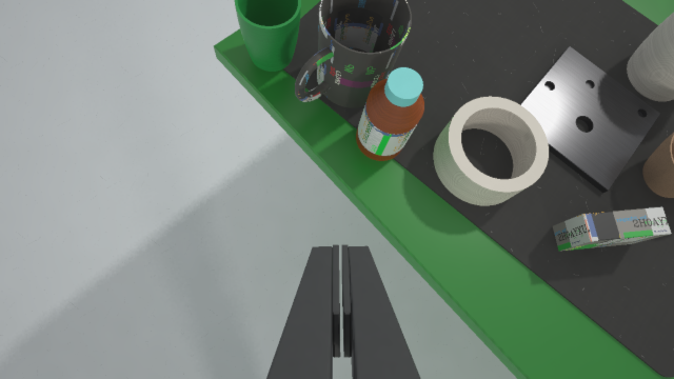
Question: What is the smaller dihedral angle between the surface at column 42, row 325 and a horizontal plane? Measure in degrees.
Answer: 0

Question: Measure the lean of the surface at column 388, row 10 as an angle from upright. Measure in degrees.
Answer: 2

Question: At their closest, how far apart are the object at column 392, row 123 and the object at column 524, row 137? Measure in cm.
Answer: 3.3

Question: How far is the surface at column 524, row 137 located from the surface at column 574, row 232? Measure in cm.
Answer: 10.4

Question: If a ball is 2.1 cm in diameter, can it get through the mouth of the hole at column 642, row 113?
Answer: no

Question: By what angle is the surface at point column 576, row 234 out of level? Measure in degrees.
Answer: 90

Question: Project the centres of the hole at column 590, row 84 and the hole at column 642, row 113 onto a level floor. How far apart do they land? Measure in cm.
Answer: 6.6

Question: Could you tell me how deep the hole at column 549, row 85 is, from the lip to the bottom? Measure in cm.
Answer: 0.6

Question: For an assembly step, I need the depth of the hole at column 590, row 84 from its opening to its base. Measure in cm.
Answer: 0.4

